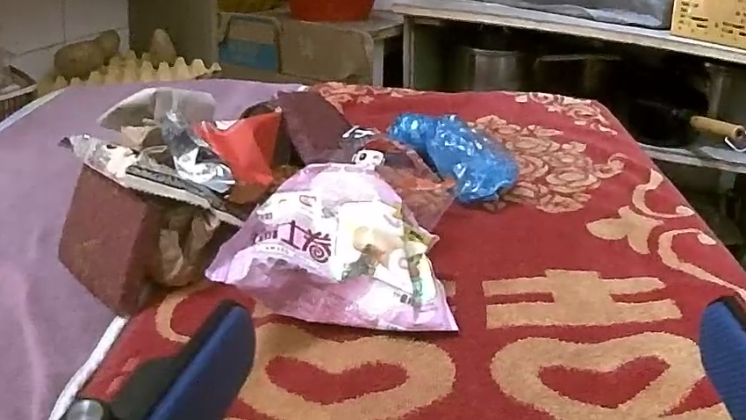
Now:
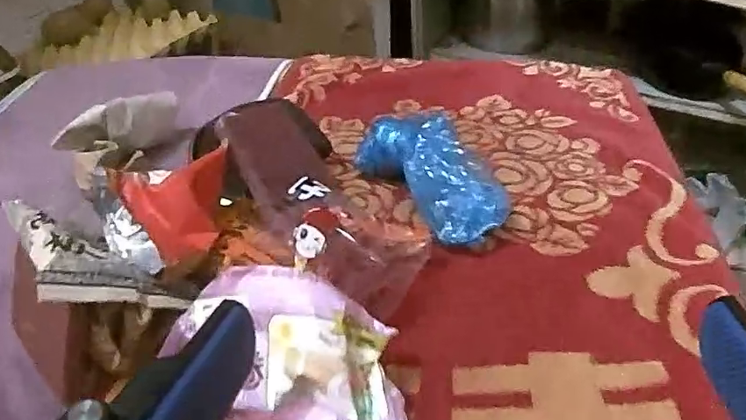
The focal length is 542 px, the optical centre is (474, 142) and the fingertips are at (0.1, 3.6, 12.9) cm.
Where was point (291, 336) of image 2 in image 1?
[359, 218]
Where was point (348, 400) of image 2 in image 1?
[405, 274]
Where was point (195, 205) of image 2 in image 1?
[256, 148]
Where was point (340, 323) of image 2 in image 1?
[399, 212]
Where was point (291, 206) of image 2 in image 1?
[344, 148]
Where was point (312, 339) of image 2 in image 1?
[378, 219]
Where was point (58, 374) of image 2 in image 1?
[116, 283]
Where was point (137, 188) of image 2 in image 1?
[207, 129]
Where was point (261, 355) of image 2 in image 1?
[331, 236]
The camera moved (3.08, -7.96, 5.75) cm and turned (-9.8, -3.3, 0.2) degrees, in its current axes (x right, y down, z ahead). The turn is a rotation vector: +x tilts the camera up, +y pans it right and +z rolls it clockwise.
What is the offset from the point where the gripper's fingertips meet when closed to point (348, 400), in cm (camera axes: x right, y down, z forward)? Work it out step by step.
Same point in image 1: (405, 274)
Lens distortion: too large to triangulate
Depth by eye ≈ 18.3 cm
Right of the camera ≈ -4.7 cm
Down from the camera ≈ 9.7 cm
Offset = (right, down, depth) - fingertips = (-4.7, 9.7, 18.3) - (0.1, 3.6, 12.9) = (-4.8, 6.1, 5.4) cm
Between the fingers? no
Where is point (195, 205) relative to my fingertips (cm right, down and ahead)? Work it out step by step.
Same point in image 1: (256, 148)
Lens distortion: noticeable, but triangulation still works here
With the camera's turn undone = (256, 148) rotated by (9.8, 3.3, -0.2) degrees = (289, 56)
Parallax in y = 56 - 205 = -149 px
Pixels from centre = 56 - 142 = -86 px
Depth = (focal length × move down - pixels from centre × move ahead) / parallax = (542 × (-7.96) - (-86) × 5.75) / (-149) = (-4314.32 - (-494.5)) / (-149) = -3819.82 / (-149) = 25.6 cm
Right of the camera ≈ -14.6 cm
Down from the camera ≈ 3.3 cm
Offset = (right, down, depth) - fingertips = (-14.6, 3.3, 25.6) - (0.1, 3.6, 12.9) = (-14.7, -0.3, 12.7) cm
Between the fingers? no
